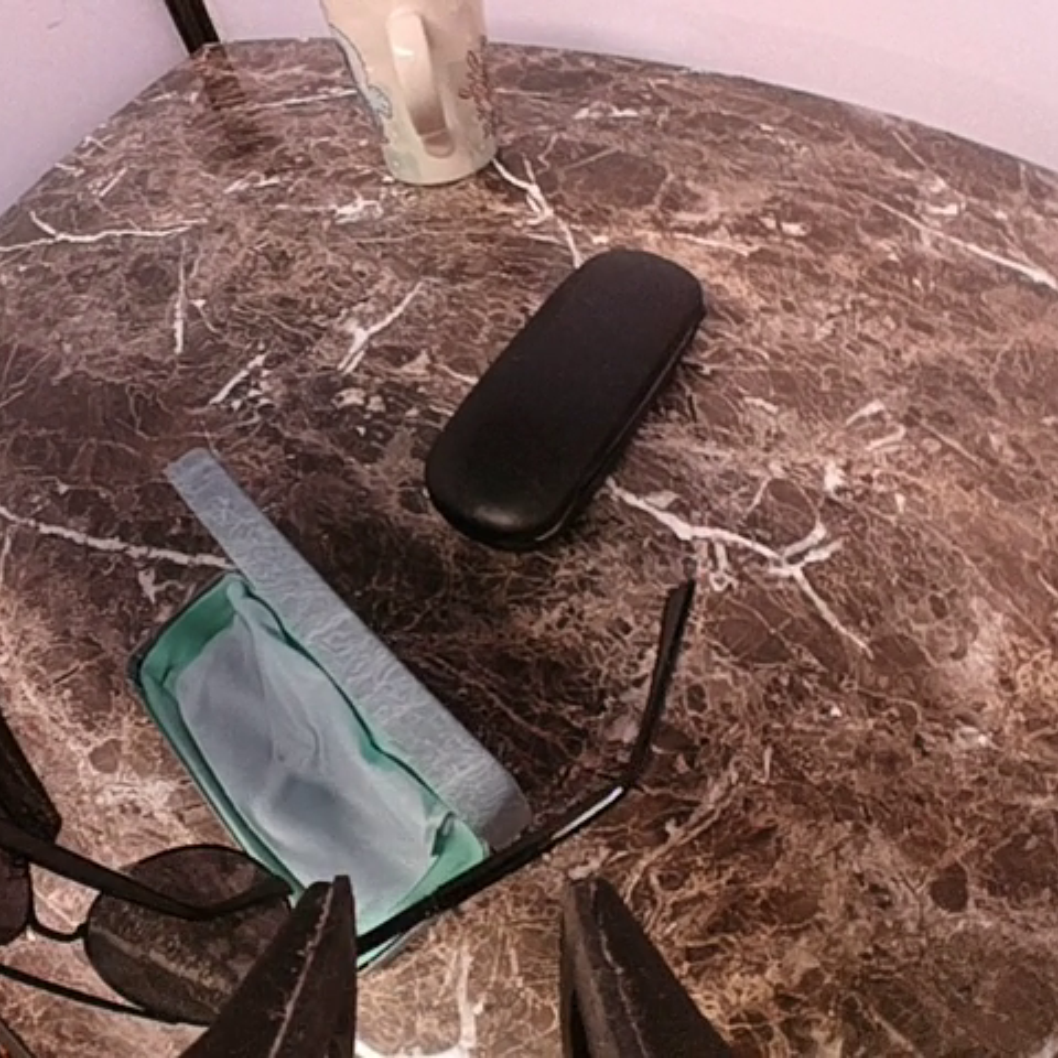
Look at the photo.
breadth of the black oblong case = 63 mm.
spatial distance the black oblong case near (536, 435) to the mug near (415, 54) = 206 mm.
